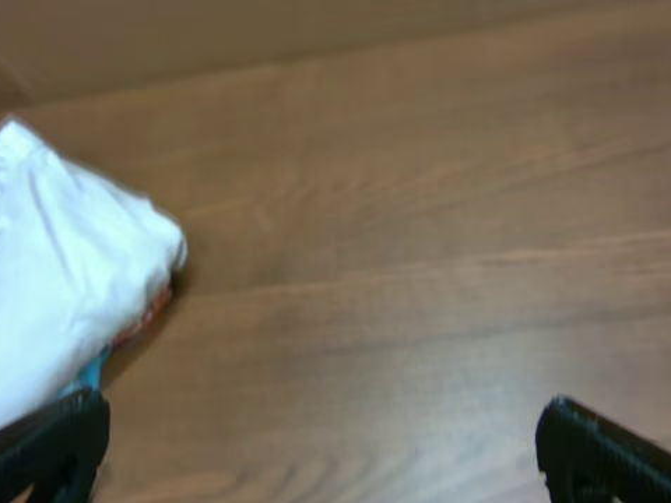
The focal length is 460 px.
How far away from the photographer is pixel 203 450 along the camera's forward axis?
0.356m

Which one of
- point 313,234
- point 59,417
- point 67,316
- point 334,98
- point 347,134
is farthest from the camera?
point 334,98

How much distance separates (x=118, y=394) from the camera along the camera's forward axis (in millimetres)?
390

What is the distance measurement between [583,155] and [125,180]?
521mm

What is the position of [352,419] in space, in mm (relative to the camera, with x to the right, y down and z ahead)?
(14, 132, 357)

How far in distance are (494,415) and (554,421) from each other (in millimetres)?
282

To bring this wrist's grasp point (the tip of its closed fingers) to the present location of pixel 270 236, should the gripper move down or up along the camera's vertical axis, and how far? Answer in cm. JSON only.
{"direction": "up", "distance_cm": 4.9}

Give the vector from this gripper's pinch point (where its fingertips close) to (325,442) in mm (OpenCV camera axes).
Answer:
(-6, 113, 254)

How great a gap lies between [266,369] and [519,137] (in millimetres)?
368

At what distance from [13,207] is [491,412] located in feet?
1.415

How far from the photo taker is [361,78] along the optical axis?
0.600m

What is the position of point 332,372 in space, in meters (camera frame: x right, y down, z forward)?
(-0.003, 0.101, 0.381)

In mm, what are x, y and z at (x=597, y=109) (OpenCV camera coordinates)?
(297, -161, 517)

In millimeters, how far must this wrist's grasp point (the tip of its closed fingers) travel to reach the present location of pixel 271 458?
286

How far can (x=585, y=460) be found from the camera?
8.0 centimetres

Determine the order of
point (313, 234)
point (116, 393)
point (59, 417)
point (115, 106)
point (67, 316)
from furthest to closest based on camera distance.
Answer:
1. point (115, 106)
2. point (313, 234)
3. point (116, 393)
4. point (67, 316)
5. point (59, 417)

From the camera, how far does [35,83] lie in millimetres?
652

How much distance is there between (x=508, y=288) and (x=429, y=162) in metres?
0.169

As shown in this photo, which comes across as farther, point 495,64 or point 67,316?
point 495,64

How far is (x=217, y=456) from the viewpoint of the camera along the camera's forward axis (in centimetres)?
35.2

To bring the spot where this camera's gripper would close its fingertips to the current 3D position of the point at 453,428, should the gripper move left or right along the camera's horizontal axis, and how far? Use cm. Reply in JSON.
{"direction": "right", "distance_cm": 9.2}

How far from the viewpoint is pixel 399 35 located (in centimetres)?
63.6

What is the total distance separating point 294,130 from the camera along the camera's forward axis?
0.558 m

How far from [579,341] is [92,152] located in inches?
23.32

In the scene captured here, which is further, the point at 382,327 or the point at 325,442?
the point at 382,327

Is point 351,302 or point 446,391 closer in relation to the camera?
point 446,391

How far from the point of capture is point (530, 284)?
1.329 ft
